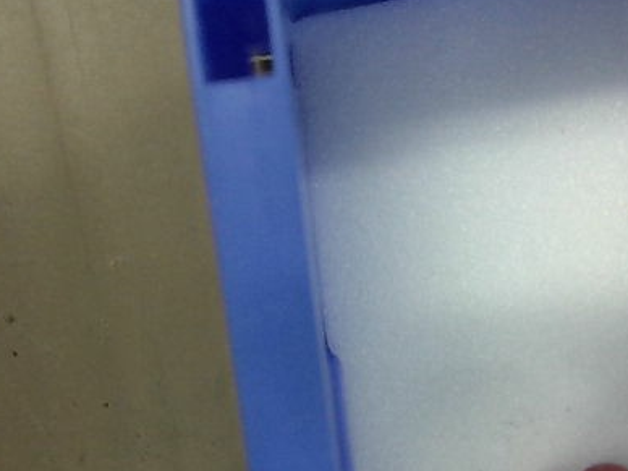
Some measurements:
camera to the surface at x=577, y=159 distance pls The camera is 21.0 centimeters from the surface at x=577, y=159.
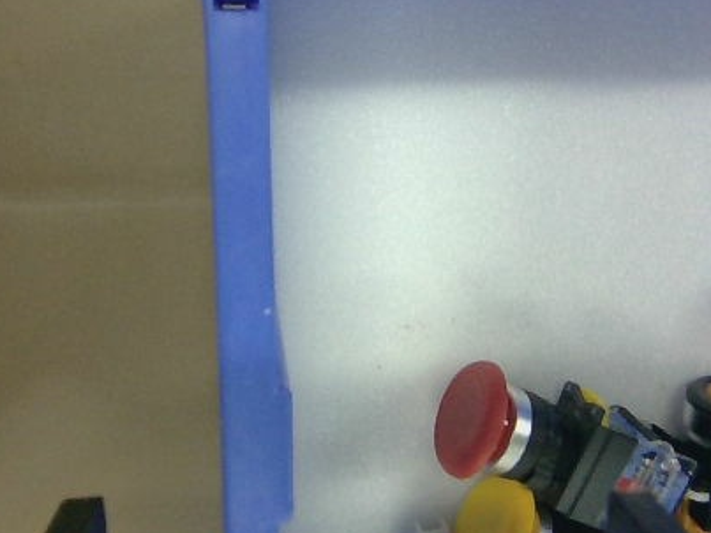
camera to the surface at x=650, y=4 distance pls The camera is 27.8 centimeters from the surface at x=650, y=4.
